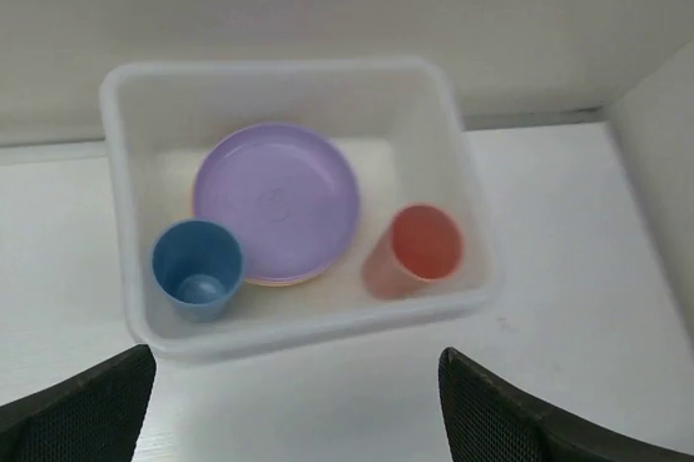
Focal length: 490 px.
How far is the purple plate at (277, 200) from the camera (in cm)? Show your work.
Physical size ≈ 20.1 cm
Edges: (226, 136), (334, 262)
Size in the image = √((334 - 226)² + (262 - 136)²) = 166 px
Depth = focal length × physical size / size in the image = 490 × 20.1 / 166 = 59.3 cm
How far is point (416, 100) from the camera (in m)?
0.61
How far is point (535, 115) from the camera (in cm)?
77.2
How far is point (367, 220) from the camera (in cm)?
64.8
